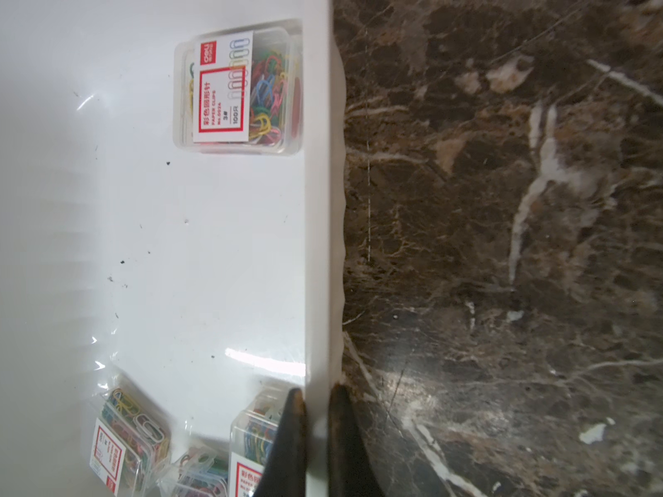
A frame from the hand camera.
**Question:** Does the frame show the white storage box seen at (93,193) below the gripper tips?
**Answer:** No.

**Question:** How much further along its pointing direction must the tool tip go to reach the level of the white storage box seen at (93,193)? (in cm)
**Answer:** 12.1 centimeters.

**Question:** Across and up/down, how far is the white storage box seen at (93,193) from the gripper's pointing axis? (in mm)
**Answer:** Left by 155 millimeters / up by 34 millimeters.

